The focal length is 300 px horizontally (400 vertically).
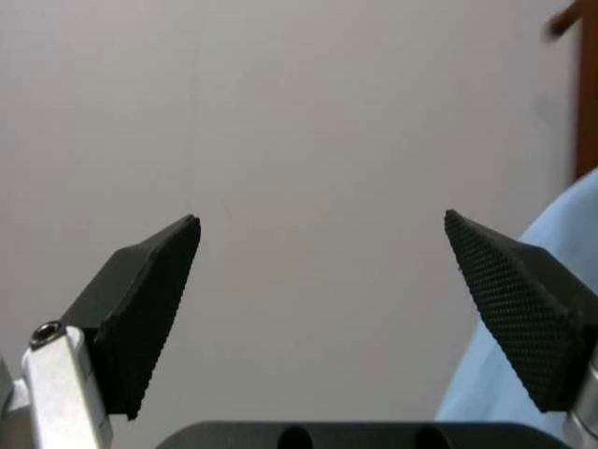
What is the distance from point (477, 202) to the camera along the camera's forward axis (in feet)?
1.780

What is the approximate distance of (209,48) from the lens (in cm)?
66.8

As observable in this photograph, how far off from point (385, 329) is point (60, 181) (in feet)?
2.689

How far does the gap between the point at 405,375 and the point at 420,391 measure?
0.032 metres

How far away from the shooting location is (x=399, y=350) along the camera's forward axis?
552 mm

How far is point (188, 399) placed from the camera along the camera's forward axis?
2.149 ft

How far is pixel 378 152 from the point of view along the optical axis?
581mm

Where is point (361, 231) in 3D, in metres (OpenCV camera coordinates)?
(0.122, 0.008, 0.578)

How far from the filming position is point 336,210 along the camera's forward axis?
0.592m

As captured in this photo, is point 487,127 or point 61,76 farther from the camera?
point 61,76

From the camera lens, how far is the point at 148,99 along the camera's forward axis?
0.701 meters

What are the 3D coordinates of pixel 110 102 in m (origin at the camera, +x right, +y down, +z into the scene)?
(-0.453, -0.225, 0.729)

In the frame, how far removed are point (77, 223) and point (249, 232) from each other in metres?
0.452

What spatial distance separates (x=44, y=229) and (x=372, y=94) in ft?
2.729

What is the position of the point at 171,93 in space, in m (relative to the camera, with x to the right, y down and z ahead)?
(-0.286, -0.227, 0.685)

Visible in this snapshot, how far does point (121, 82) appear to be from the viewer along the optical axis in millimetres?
724

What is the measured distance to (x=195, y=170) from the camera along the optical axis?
0.667m

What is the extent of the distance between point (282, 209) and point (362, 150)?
0.179m

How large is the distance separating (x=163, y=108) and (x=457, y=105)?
620 mm

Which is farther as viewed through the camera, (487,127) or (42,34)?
(42,34)
